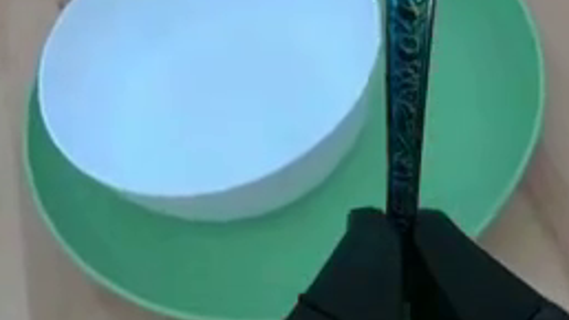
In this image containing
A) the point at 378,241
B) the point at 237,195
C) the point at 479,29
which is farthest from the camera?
the point at 479,29

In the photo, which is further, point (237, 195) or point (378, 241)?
point (237, 195)

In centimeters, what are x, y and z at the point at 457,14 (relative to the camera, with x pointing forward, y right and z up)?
(37.1, 9.2, 7.7)

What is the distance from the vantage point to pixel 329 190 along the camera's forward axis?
1.113ft

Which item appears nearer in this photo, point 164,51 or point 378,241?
point 378,241

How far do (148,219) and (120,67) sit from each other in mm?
77

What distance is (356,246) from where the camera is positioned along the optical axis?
0.301 ft

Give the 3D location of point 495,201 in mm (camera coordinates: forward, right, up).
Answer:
(292, 88, -17)

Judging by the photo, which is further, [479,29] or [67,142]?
[479,29]

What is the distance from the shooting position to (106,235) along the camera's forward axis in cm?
33.2

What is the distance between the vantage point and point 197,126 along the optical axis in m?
0.33

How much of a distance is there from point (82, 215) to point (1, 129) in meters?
0.10

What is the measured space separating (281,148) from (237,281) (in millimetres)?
60

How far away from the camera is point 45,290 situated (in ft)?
1.15

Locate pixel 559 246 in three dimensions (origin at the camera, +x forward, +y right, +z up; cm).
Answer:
(31.5, 12.4, -3.9)

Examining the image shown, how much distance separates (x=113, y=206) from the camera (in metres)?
0.35

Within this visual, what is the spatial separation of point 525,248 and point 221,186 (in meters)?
0.14

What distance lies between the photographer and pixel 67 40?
13.49 inches

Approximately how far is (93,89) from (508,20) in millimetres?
203

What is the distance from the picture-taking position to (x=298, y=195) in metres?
0.32

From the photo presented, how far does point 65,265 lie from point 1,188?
2.49 inches

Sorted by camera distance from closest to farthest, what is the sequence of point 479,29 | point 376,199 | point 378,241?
point 378,241, point 376,199, point 479,29

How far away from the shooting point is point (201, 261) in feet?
1.06
